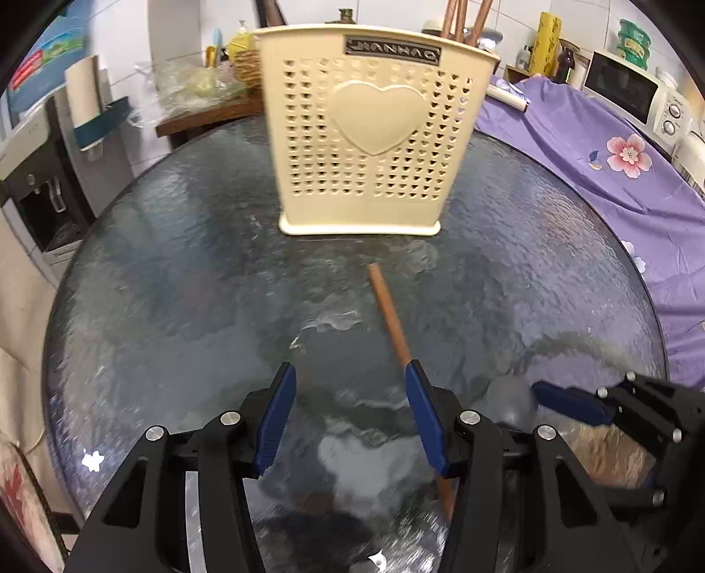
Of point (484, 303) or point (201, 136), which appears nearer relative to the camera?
point (484, 303)

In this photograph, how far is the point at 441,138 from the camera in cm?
14.8

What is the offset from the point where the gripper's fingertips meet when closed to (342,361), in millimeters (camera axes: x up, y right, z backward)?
(-3, -6, -23)

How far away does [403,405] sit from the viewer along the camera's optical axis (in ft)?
0.458

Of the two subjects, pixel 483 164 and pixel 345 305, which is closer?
pixel 345 305

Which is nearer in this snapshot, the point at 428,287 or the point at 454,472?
the point at 454,472

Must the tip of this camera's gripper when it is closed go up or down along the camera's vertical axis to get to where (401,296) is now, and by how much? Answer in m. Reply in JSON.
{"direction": "up", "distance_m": 0.035}

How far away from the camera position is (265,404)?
0.088 metres

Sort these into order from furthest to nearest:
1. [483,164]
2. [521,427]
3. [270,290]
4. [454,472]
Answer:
[483,164]
[270,290]
[521,427]
[454,472]

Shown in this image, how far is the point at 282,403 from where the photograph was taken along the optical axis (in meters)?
0.097

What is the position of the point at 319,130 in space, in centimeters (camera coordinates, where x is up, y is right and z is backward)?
(10.1, -2.0, -14.1)

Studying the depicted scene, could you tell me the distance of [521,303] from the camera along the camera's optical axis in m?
0.186

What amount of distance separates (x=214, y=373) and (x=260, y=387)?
30mm

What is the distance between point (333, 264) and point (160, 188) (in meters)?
0.268

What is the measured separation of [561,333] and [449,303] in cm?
10.7

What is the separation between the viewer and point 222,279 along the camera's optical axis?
183 mm

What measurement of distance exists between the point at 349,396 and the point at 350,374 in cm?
1.3

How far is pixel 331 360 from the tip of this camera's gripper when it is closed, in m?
0.026

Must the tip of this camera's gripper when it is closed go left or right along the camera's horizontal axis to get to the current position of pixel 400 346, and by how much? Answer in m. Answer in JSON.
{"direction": "right", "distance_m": 0.029}

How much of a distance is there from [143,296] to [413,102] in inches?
9.31

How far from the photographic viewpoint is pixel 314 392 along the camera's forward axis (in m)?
0.142

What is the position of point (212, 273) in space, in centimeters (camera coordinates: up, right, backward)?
(1.8, -10.6, -18.6)

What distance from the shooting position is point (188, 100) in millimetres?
487

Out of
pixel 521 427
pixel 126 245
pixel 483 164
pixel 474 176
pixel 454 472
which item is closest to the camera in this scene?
pixel 454 472

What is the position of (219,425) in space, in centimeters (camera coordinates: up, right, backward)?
(-4.2, -4.3, -7.3)

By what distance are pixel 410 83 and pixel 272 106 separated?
0.263 feet

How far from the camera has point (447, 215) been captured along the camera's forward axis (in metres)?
0.243
